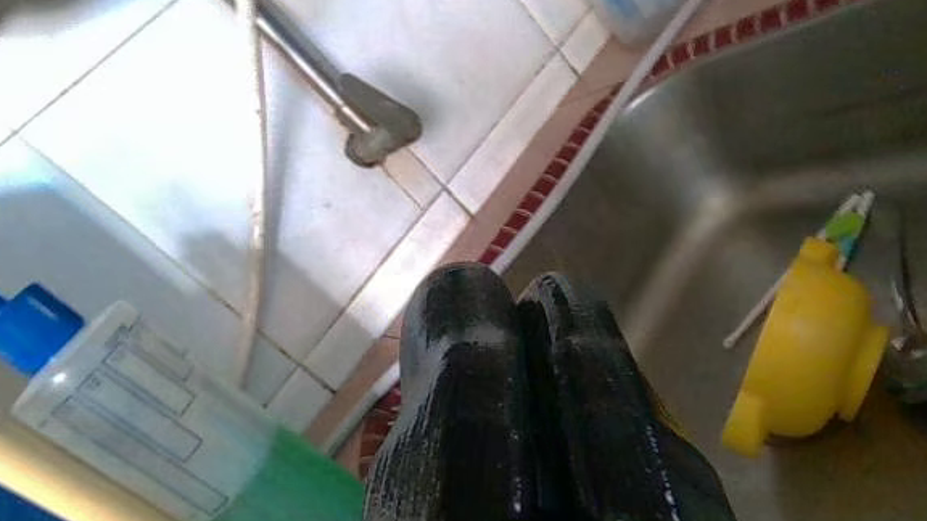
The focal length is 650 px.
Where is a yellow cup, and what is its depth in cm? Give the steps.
Pixel: (821, 346)
Edges: (760, 338), (870, 382)
Apparent size = √((870 - 760)² + (382 - 338)²) = 118 px
Physical size ≈ 6.4 cm
Distance from the camera = focal length · physical size / apparent size = 650 · 6.4 / 118 = 35.3 cm
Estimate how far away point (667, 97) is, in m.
0.531
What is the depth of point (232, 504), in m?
0.281
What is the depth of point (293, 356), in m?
0.486
